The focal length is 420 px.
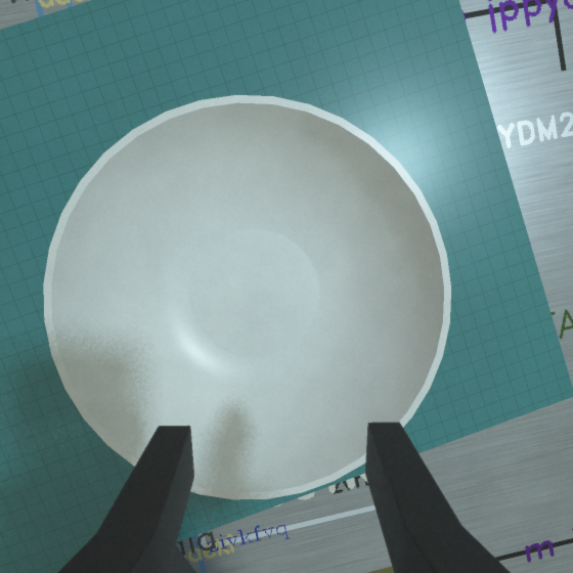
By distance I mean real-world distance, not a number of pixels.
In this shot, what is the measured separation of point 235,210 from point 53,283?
0.09 m

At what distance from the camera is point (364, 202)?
0.19m

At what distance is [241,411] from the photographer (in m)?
0.21

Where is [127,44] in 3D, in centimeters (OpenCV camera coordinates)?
(-7.9, -12.0, 20.7)

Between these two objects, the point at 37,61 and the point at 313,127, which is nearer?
the point at 313,127

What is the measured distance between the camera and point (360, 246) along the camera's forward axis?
0.671ft

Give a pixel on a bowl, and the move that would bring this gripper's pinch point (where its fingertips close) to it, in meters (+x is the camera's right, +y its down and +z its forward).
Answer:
[248, 293], offset (-0.018, -0.035, 0.118)

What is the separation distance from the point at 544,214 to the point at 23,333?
0.924ft

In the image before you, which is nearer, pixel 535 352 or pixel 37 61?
pixel 37 61

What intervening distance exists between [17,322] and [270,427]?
0.456 ft

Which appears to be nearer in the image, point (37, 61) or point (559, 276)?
point (37, 61)

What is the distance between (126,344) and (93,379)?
0.075ft

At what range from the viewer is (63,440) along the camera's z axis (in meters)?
0.22

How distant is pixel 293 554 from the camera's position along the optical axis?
23.0 cm

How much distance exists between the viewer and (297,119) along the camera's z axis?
16.9 centimetres

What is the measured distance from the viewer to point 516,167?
223 mm

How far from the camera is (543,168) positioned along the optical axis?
224mm

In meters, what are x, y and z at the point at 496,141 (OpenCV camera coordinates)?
(0.111, -0.077, 0.221)
